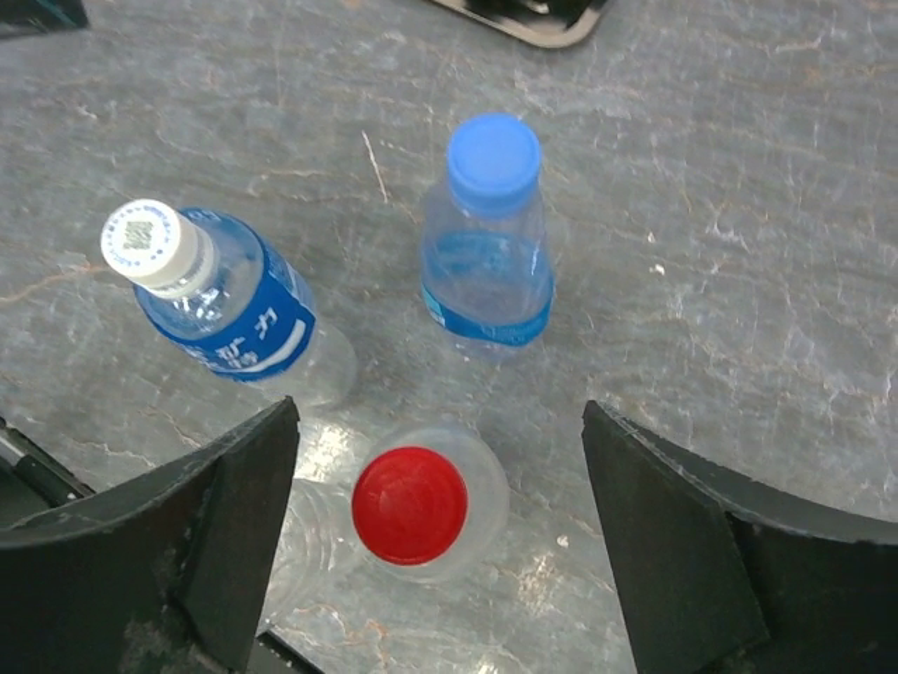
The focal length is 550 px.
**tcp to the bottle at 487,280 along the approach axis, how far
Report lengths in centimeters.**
~9.5 centimeters.

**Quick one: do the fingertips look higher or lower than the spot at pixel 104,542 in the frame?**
Higher.

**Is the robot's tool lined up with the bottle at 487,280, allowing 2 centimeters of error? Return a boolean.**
False

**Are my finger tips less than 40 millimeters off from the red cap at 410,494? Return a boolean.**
True

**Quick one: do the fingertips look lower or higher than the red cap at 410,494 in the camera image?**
Higher.

